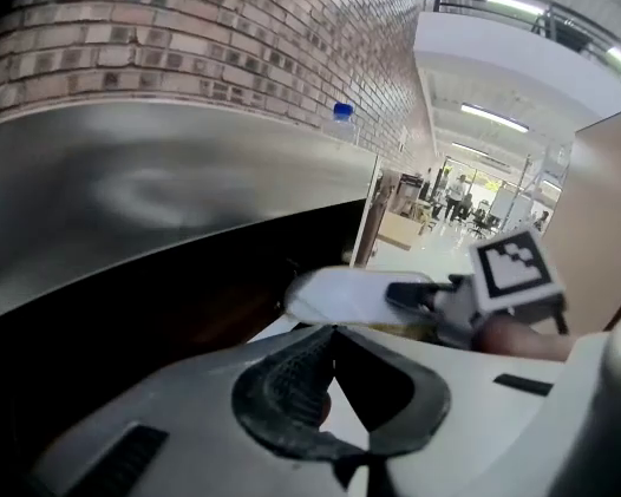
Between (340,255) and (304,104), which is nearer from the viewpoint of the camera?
(340,255)

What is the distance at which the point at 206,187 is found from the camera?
9.8 centimetres

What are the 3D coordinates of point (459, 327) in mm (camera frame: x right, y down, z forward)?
(136, 76, 125)

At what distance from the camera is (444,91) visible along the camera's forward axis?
6.824 ft

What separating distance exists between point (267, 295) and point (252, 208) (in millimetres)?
279

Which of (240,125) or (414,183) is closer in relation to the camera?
(240,125)

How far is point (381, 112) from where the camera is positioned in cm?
124.6

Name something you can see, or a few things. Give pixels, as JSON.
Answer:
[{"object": "slipper", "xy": [348, 295]}]

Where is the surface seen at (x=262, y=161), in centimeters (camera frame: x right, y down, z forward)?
(-3.6, -6.3, 12.1)

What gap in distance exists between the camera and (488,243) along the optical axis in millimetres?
119

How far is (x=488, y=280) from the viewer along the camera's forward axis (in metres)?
0.11

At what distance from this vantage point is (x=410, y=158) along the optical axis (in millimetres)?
2675

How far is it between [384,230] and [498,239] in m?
0.92

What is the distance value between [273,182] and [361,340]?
126 millimetres

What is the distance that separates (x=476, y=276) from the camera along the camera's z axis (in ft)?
0.38

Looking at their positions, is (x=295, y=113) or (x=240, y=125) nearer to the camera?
(x=240, y=125)

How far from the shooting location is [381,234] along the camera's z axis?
94.1cm

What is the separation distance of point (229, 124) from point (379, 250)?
2607 millimetres
